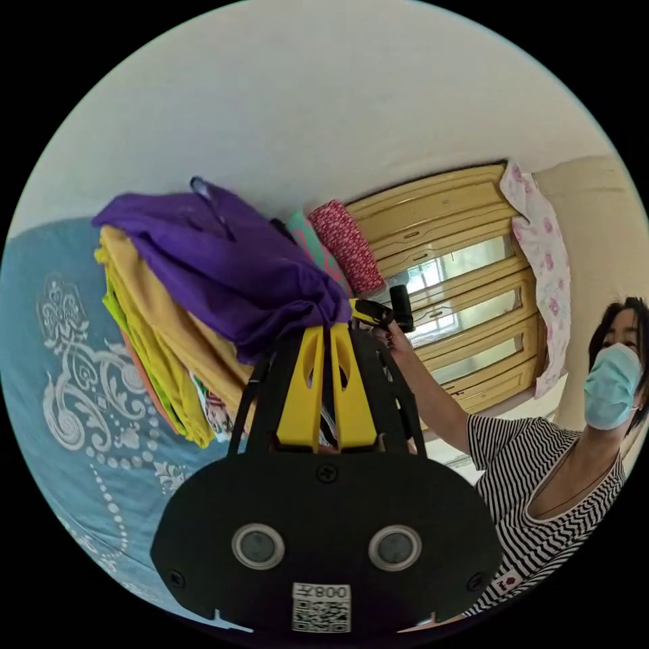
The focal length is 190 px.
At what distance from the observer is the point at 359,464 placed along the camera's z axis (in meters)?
0.048

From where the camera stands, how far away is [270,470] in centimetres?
4.6

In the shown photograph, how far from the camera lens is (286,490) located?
0.137ft

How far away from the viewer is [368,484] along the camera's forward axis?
4.3 centimetres

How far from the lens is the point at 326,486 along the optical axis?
0.141 feet

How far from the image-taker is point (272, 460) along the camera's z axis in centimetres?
4.9
